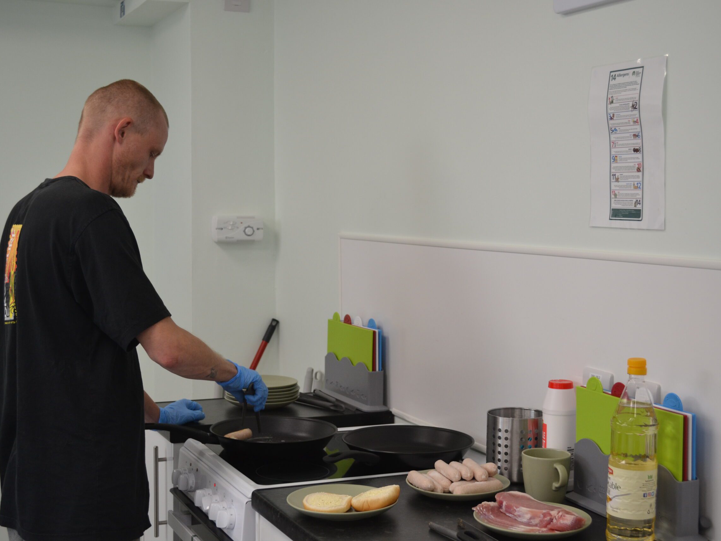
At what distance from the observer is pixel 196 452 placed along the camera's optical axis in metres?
1.80

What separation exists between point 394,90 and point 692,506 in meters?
1.27

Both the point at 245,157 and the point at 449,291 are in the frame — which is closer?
the point at 449,291

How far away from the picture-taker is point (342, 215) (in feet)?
7.68

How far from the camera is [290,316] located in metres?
2.71

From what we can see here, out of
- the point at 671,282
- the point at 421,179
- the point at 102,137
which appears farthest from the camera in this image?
the point at 421,179

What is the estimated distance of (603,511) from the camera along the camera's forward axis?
4.36 ft

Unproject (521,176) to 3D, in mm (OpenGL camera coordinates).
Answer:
(338, 198, -1627)

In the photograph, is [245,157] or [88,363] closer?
[88,363]

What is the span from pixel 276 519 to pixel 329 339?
104 centimetres

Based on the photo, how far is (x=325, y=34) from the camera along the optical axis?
2405mm

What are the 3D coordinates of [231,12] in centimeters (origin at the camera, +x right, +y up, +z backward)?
(-44, 88, -265)

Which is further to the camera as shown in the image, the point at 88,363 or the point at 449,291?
the point at 449,291

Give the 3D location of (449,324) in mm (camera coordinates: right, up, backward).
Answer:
(214, -130, -1869)

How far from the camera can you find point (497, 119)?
1.69 meters

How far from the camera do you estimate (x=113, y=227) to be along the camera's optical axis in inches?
56.4

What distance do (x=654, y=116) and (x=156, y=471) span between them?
1.47 metres

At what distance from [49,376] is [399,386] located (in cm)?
95

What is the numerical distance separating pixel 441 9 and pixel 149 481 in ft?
4.81

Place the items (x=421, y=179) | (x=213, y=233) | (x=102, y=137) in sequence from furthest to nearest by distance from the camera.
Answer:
(x=213, y=233) > (x=421, y=179) > (x=102, y=137)

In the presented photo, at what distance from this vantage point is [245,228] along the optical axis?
269 centimetres

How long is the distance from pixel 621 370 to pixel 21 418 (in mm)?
1115

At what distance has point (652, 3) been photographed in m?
1.31
